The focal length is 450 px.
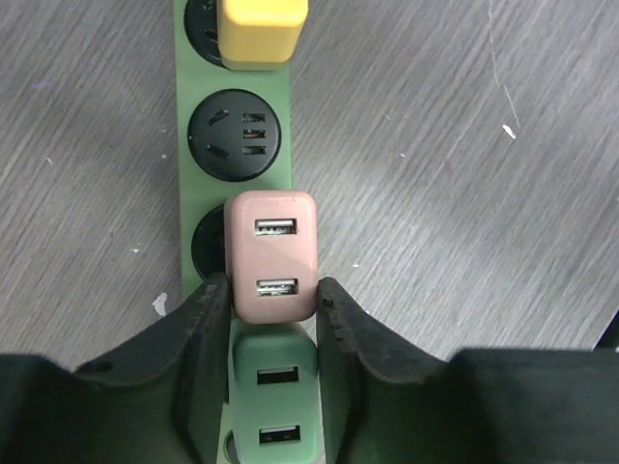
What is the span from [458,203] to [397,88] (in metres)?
0.06

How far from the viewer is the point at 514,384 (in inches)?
1.38

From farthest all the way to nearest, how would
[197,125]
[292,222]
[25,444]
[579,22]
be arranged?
[579,22]
[197,125]
[292,222]
[25,444]

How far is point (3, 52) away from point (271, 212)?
0.514 ft

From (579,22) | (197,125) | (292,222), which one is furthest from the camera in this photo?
(579,22)

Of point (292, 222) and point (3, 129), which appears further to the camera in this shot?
point (3, 129)

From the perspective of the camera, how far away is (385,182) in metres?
0.21

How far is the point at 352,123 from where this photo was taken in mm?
211

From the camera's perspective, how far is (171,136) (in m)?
0.20

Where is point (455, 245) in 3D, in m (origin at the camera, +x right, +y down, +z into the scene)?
(0.069, 0.007, 0.220)

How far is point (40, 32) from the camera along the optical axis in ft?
0.63

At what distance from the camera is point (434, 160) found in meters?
0.22

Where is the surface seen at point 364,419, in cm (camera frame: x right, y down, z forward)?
(0.8, 2.9, 6.9)

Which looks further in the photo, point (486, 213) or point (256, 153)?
point (486, 213)

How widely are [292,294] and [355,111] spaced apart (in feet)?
0.37

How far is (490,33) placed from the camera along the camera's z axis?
21.9 centimetres

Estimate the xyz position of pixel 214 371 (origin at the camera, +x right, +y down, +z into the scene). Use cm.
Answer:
(-2.5, 3.6, 11.5)

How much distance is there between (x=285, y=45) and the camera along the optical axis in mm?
145

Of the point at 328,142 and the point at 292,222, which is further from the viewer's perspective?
the point at 328,142

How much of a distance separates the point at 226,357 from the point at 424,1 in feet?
0.61

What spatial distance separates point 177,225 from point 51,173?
0.201 ft

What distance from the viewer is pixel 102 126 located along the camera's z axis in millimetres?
196

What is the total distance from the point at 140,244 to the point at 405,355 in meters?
0.15
